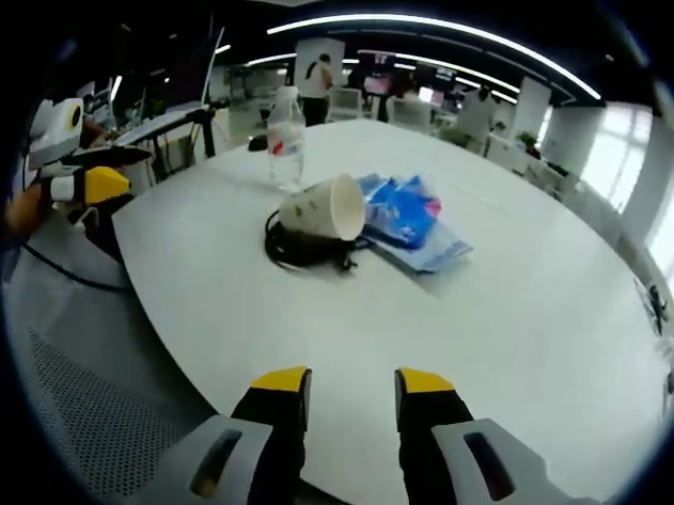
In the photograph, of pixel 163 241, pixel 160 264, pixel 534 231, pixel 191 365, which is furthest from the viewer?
pixel 534 231

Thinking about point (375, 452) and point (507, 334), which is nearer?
point (375, 452)

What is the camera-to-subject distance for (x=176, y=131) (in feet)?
5.222

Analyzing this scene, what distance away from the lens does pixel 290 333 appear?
0.189 m

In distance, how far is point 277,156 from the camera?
0.330 m

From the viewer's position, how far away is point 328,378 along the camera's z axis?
0.529ft

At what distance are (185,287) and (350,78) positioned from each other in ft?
10.624

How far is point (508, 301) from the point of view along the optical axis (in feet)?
0.743

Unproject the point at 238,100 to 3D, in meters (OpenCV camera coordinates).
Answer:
(-2.291, -3.504, 3.981)

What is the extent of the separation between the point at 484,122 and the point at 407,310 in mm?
2836

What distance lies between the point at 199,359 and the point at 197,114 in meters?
0.576

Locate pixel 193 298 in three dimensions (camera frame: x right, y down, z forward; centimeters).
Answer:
(-15.4, 4.7, 20.4)

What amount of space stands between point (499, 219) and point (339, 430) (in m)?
0.473

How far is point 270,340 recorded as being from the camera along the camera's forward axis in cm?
18.2

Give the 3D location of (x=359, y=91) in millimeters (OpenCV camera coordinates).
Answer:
(240, -1936, 2193)

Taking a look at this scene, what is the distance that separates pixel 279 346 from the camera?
0.179m

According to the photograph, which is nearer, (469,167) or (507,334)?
(507,334)

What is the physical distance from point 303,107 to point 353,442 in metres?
3.674

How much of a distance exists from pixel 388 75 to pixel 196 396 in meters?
3.824

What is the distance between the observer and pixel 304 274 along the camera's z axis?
0.241 m

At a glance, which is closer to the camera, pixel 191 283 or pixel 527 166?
pixel 191 283

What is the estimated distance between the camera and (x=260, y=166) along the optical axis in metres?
0.462

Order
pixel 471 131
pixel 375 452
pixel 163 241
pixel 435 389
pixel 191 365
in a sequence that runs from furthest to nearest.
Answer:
pixel 471 131 → pixel 163 241 → pixel 191 365 → pixel 375 452 → pixel 435 389
